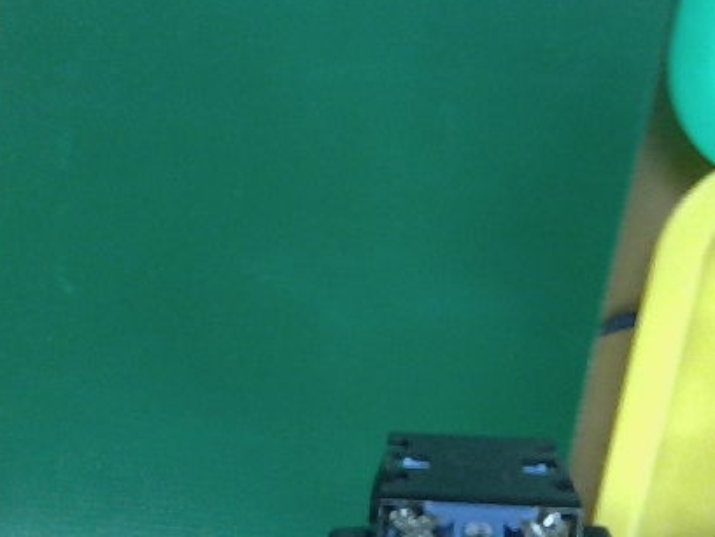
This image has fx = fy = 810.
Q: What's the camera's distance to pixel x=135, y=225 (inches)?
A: about 7.5in
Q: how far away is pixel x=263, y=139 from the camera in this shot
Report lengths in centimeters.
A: about 18.7cm
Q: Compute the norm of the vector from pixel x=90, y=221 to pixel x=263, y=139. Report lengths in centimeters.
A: about 4.5cm
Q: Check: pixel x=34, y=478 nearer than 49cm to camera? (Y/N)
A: Y
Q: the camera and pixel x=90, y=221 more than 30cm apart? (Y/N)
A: N
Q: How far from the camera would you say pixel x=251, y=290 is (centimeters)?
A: about 19.5cm
